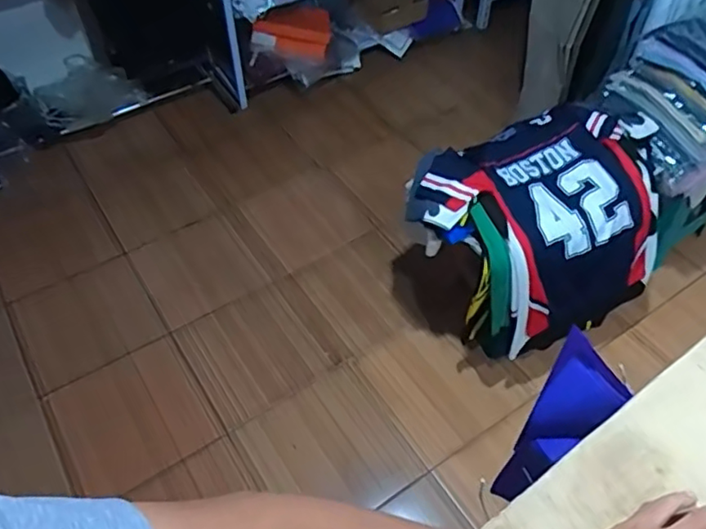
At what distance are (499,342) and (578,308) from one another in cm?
22.5

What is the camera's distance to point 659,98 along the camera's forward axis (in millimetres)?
1544

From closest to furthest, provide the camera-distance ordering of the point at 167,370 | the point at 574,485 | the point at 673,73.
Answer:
the point at 574,485
the point at 673,73
the point at 167,370

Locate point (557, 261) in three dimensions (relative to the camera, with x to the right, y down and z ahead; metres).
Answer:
(0.490, -0.007, 1.408)

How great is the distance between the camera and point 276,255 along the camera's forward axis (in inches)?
79.09

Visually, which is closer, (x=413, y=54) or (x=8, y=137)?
(x=8, y=137)

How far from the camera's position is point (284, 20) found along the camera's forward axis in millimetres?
2204

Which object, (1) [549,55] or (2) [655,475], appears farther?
(1) [549,55]

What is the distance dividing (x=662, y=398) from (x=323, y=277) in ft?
4.651

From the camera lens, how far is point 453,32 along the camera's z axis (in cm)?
272.3

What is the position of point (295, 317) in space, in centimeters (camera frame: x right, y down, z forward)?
(-17.6, 16.4, 180.2)

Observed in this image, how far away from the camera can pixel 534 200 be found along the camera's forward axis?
1430 mm

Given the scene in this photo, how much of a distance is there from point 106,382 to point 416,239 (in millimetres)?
1039

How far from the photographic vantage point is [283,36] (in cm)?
223.4

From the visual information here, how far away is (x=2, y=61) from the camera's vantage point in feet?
7.337

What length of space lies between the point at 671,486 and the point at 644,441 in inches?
1.61

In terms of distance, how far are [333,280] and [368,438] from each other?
0.546 m

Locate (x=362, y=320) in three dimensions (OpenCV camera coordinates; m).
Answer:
(0.029, 0.170, 1.787)

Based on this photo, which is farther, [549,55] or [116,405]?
[549,55]

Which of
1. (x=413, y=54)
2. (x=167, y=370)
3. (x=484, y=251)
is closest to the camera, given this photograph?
(x=484, y=251)

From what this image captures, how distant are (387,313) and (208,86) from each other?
3.868 feet

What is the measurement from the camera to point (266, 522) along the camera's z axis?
0.375 m

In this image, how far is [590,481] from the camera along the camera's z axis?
1.674 feet
